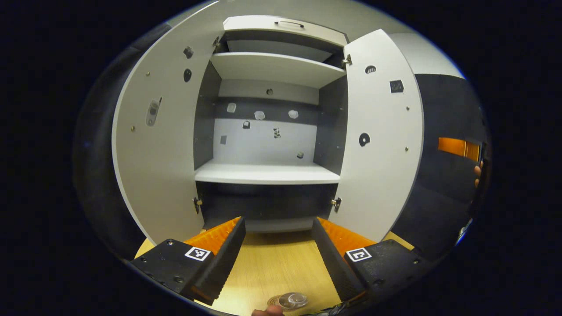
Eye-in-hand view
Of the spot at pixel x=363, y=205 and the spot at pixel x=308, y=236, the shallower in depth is the spot at pixel x=363, y=205.
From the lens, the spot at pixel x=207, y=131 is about 471 millimeters away.
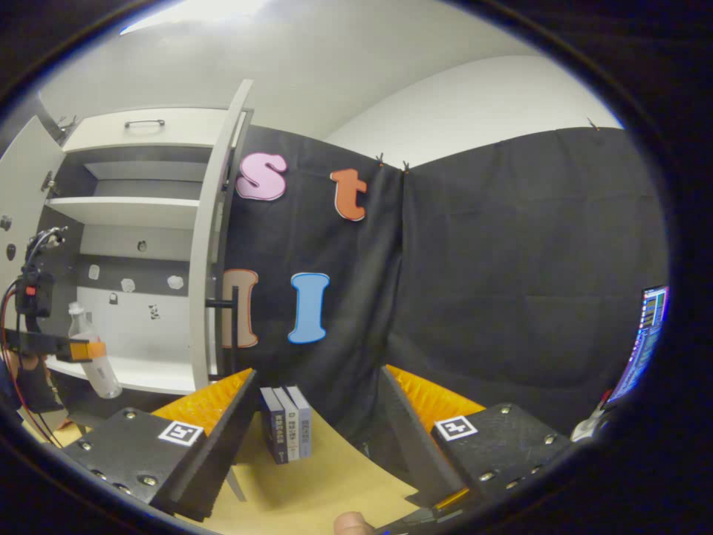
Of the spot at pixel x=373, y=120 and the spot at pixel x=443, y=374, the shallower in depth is the spot at pixel x=443, y=374.
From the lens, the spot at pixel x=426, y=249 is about 894 millimeters away.
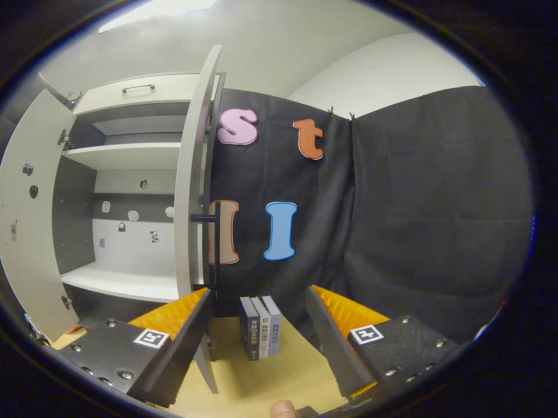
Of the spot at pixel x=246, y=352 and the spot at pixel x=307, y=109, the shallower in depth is the spot at pixel x=246, y=352.
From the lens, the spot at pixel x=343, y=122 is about 970 millimeters away.
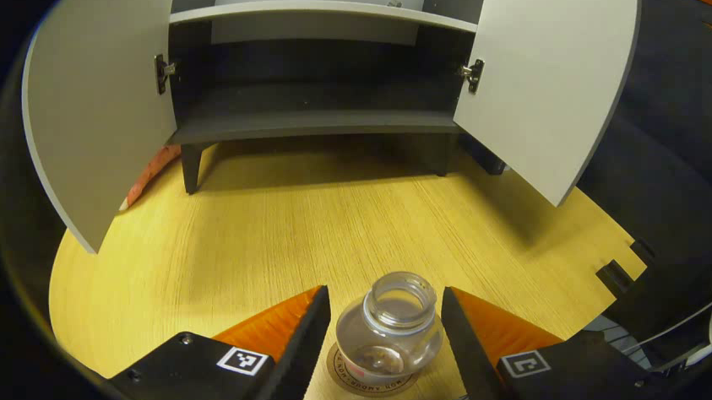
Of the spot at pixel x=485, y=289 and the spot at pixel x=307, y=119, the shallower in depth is the spot at pixel x=485, y=289.
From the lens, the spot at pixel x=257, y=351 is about 85 millimeters away.
